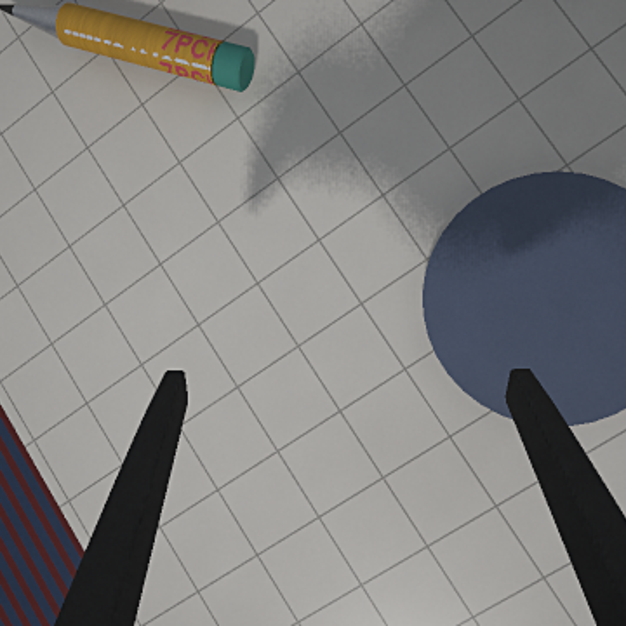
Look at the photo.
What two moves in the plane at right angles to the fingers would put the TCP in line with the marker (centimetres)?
7.1 centimeters left; 6.5 centimeters up.
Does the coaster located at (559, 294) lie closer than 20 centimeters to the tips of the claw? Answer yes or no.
Yes.
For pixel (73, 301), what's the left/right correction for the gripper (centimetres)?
10.5 centimeters left.
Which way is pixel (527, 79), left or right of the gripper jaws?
Right.
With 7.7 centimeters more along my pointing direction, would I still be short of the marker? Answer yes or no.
Yes.
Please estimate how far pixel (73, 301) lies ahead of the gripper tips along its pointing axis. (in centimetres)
9.0 centimeters.
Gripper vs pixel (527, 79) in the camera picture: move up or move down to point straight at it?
Up.
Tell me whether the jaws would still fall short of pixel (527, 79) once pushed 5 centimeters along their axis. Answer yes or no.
Yes.
